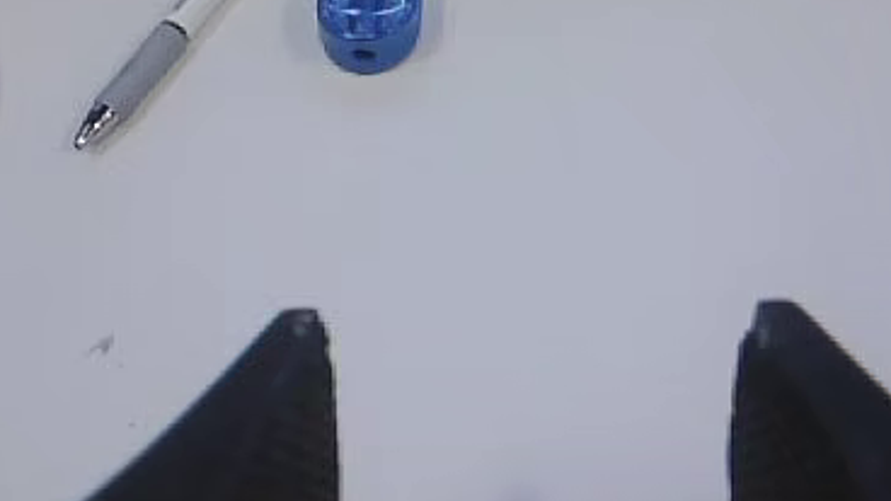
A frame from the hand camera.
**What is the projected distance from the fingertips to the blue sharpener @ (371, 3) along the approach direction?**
About 30.2 centimetres.

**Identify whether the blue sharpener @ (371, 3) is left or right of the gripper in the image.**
Left.

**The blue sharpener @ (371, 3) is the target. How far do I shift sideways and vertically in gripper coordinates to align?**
Left by 5.0 centimetres, down by 7.5 centimetres.

